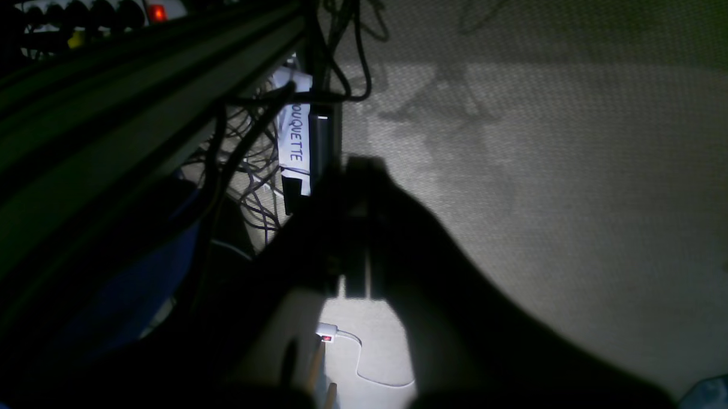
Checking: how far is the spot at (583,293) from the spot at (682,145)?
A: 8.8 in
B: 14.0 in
B
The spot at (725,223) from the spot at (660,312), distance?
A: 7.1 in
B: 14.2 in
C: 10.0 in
C
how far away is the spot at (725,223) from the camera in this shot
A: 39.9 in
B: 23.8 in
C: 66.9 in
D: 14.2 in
B
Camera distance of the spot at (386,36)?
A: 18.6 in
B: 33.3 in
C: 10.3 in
A
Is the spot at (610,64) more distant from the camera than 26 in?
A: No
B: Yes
A
